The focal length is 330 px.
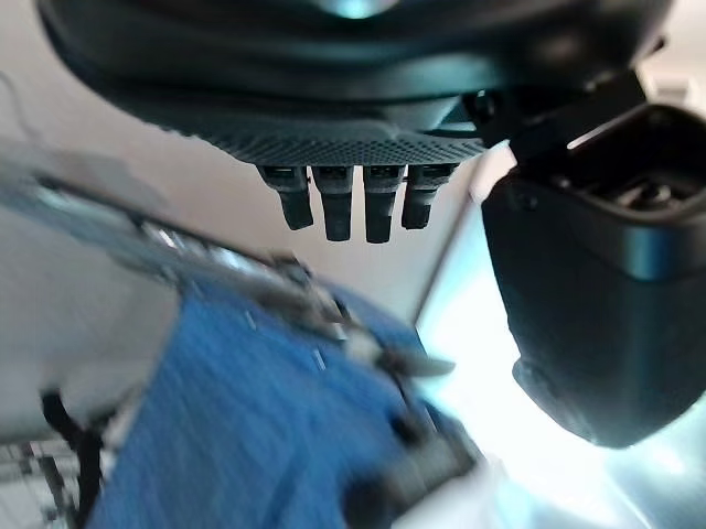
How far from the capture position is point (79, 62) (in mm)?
48

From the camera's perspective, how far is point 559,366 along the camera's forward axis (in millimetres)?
73

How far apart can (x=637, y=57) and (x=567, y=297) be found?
0.126 feet

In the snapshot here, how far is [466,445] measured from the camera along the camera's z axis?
279mm

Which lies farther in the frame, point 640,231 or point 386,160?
point 386,160

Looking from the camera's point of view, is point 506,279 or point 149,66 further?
point 506,279

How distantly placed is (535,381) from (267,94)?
0.084 meters

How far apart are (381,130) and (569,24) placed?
3.1cm

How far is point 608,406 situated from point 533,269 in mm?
32

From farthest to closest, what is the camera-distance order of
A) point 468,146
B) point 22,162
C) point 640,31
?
point 22,162 > point 468,146 > point 640,31

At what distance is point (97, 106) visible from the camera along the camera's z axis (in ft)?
1.962

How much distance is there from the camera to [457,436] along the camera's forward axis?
0.283m

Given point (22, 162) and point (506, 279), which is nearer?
point (506, 279)

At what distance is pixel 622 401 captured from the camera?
64mm

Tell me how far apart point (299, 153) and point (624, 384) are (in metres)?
0.080

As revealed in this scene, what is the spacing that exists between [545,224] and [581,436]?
55 millimetres

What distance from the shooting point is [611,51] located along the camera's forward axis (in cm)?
4.5

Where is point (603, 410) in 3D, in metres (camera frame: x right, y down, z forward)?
(0.049, 0.028, 0.069)

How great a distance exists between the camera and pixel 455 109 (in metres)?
0.057

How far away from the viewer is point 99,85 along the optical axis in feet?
0.168

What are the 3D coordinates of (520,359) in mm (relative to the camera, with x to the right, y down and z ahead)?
(39, 22, 85)

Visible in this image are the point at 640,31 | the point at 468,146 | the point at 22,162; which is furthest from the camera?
the point at 22,162

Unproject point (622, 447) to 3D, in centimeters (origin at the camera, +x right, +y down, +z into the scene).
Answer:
(5.6, 3.9, 7.3)
